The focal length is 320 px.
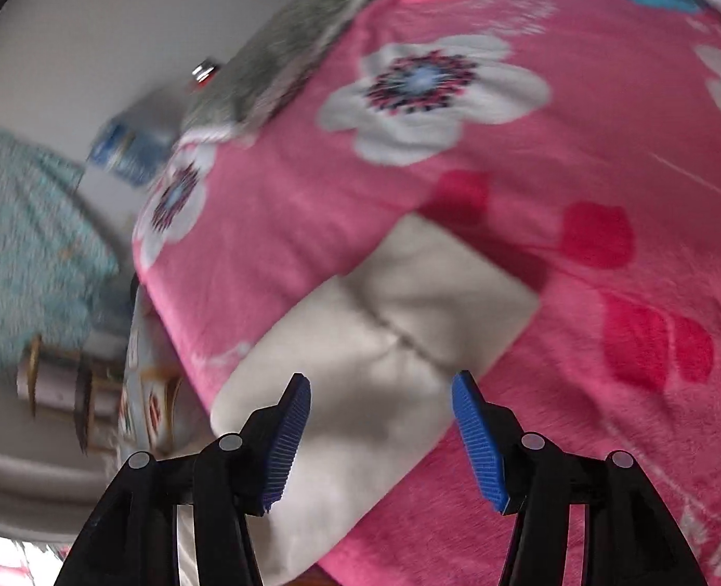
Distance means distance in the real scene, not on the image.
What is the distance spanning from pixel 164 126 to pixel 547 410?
1798 mm

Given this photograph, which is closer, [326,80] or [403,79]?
[403,79]

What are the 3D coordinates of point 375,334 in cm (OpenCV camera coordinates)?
(0.8, 2.2, 17.0)

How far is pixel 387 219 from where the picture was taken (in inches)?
9.14

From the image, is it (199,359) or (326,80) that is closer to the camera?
(199,359)

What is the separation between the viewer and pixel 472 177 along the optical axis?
0.209 m

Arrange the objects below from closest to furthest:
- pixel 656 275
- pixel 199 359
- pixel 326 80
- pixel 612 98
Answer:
pixel 656 275
pixel 612 98
pixel 199 359
pixel 326 80

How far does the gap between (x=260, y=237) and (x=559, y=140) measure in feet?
0.872

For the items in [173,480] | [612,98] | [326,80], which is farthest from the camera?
[326,80]

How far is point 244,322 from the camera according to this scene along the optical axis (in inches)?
10.42

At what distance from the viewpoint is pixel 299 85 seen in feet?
1.194

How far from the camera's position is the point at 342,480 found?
153mm

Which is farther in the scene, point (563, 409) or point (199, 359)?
point (199, 359)

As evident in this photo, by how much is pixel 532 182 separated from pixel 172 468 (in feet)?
0.777

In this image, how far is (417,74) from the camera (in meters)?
0.280

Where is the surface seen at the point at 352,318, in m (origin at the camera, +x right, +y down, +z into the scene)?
(-0.004, 0.014, 0.177)

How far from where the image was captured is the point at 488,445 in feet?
0.243

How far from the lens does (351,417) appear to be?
162mm

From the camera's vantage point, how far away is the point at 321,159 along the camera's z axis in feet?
0.948

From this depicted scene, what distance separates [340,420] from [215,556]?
0.126 metres

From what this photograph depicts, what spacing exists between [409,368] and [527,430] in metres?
0.071

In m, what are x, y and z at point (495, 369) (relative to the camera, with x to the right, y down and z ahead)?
(0.072, 0.041, 0.159)

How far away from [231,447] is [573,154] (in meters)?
0.251
